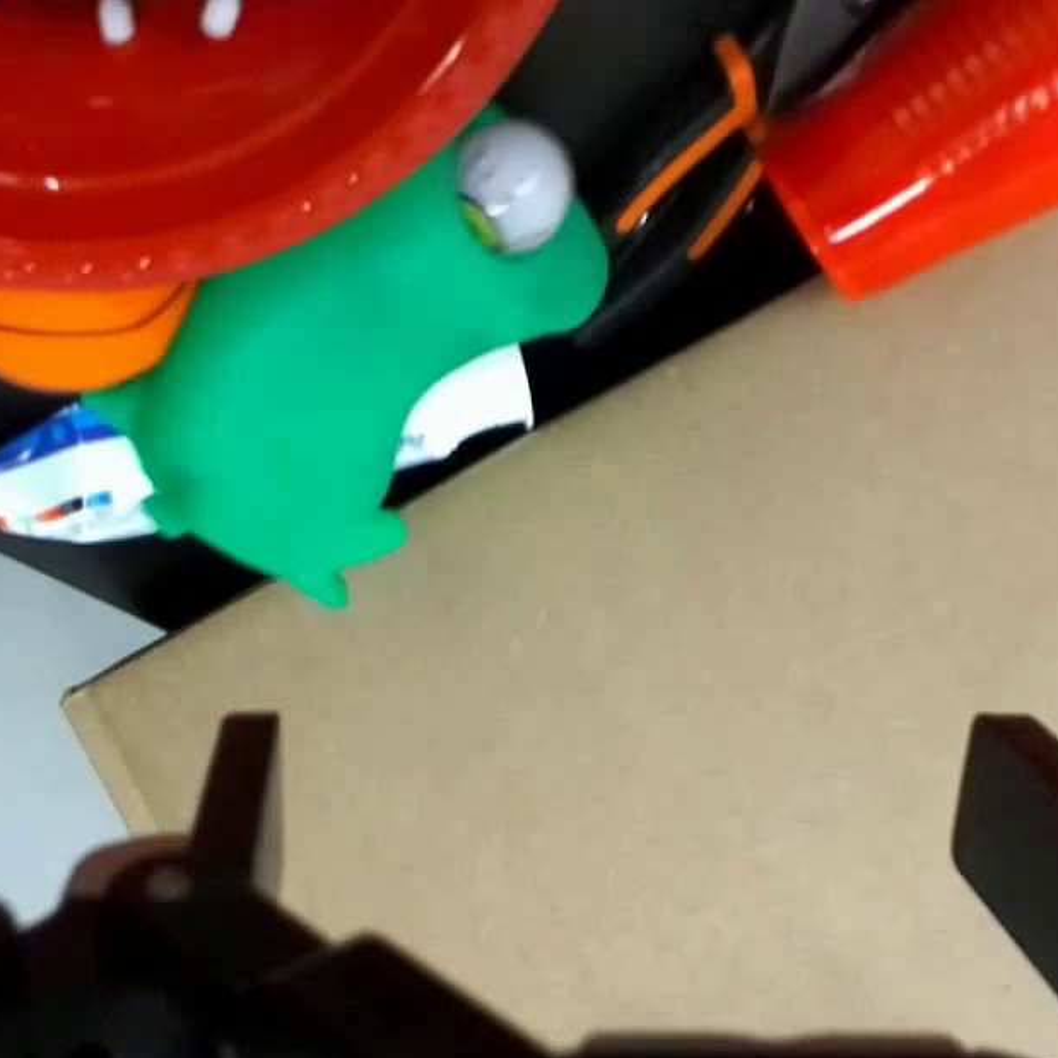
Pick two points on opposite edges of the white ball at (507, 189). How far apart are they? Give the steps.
True size ≈ 2.5 cm
Endpoints: (470, 216), (563, 150)
Size in pixels = √((563 − 470)² + (216 − 150)²) = 114 px
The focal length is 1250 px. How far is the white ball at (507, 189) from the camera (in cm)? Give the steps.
Depth = focal length × true size / size in pixels = 1250 × 2.5 / 114 = 27.4 cm
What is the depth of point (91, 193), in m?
0.246
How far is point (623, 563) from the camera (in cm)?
37.4
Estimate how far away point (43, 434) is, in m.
0.358
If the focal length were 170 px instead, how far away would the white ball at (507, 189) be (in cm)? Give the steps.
Depth = focal length × true size / size in pixels = 170 × 2.5 / 114 = 3.7 cm
